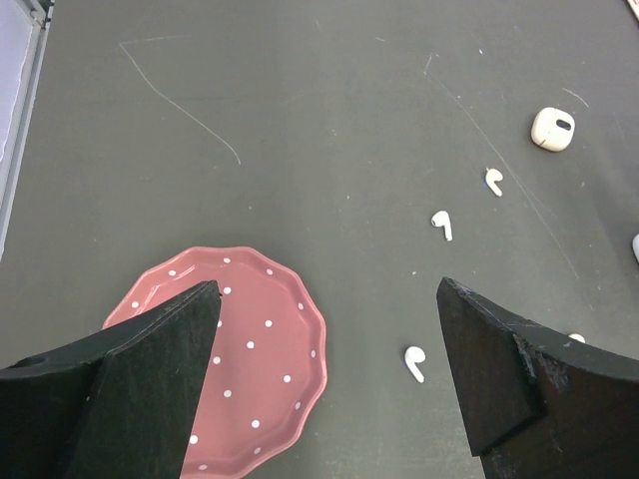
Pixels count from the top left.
how far ahead of the gripper tips is the pink dotted plate located at 251,349 along its axis
Use centimetres.
=> 6.8
In which lateral direction, left or right, does the pink dotted plate located at 251,349 sit relative to the gripper?
=> left
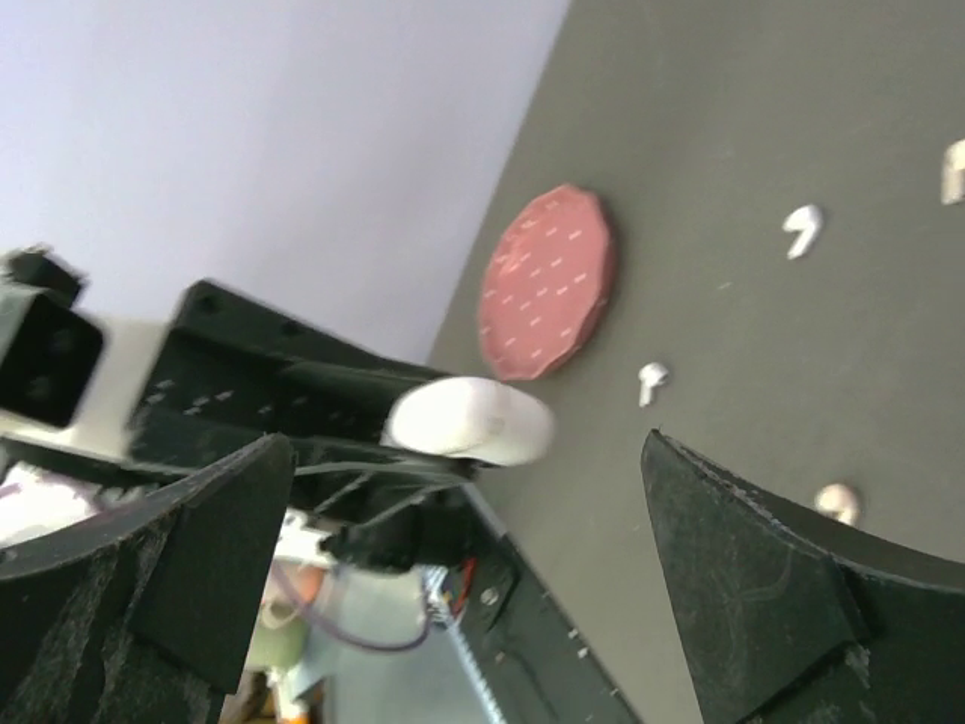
how far ahead of the gripper tips is the white case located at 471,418 along its axis
Use centimetres.
=> 2.5
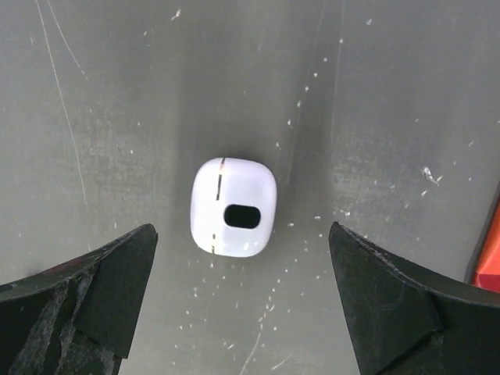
how far ahead of the gripper tips is the white case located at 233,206 along its axis
Use centimetres.
=> 1.3
